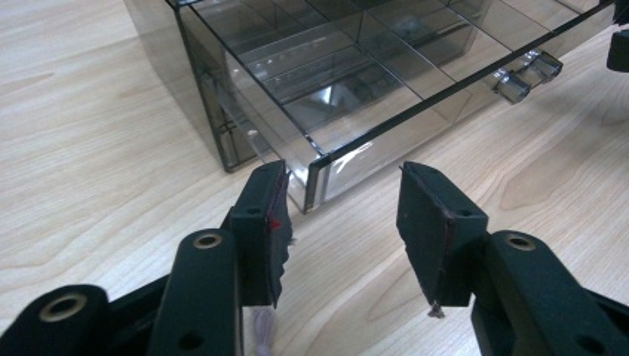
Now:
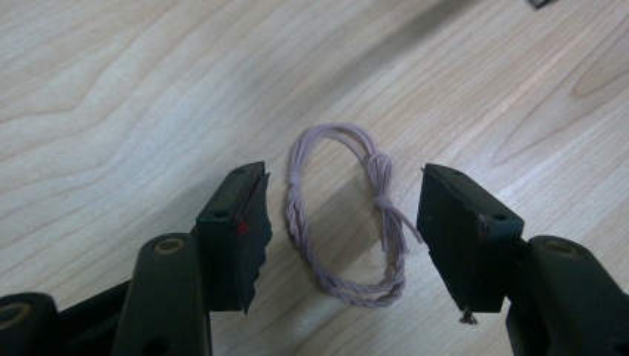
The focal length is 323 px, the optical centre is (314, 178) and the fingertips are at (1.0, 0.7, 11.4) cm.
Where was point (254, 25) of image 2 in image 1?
[193, 208]
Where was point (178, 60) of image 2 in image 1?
[132, 230]
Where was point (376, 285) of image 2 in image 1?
out of view
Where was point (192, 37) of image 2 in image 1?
[146, 215]
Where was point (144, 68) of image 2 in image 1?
[106, 236]
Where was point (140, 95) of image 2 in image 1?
[96, 255]
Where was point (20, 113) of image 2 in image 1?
[4, 266]
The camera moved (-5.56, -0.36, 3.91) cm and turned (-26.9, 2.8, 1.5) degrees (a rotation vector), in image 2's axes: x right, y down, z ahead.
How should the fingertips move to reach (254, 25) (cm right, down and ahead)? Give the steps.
In image 1: (193, 208)
Lens distortion: small
Corrected for the turn = (193, 208) rotated by (26.9, -2.8, -1.5) degrees = (164, 53)
Shift in x = 164 - 254 = -90 px
Pixels from centre = 164 - 314 = -150 px
Depth = (focal length * move right - pixels from centre * move ahead) / shift = (323 * (-5.56) - (-150) * 3.91) / (-90) = (-1795.88 - (-586.5)) / (-90) = -1209.38 / (-90) = 13.4 cm
Right of the camera = (x - centre x) * depth / focal length = (254 - 314) * 13.4 / 323 = -2.5 cm
Down from the camera = (y - centre y) * depth / focal length = (25 - 178) * 13.4 / 323 = -6.3 cm
From the fingertips = (right, down, depth) - fingertips = (-2.5, -6.3, 13.4) - (1.0, 0.7, 11.4) = (-3.5, -7.0, 2.0) cm
Is that point where the fingertips would close? no
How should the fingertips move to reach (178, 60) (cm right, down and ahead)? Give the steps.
In image 1: (132, 230)
Lens distortion: small
Corrected for the turn = (132, 230) rotated by (26.9, -2.8, -1.5) degrees = (103, 79)
Shift in x = 103 - 178 = -75 px
Pixels from centre = 103 - 314 = -211 px
Depth = (focal length * move right - pixels from centre * move ahead) / shift = (323 * (-5.56) - (-211) * 3.91) / (-75) = (-1795.88 - (-825.01)) / (-75) = -970.87 / (-75) = 12.9 cm
Right of the camera = (x - centre x) * depth / focal length = (178 - 314) * 12.9 / 323 = -5.4 cm
Down from the camera = (y - centre y) * depth / focal length = (60 - 178) * 12.9 / 323 = -4.7 cm
From the fingertips = (right, down, depth) - fingertips = (-5.4, -4.7, 12.9) - (1.0, 0.7, 11.4) = (-6.4, -5.4, 1.5) cm
Is that point where the fingertips would close? no
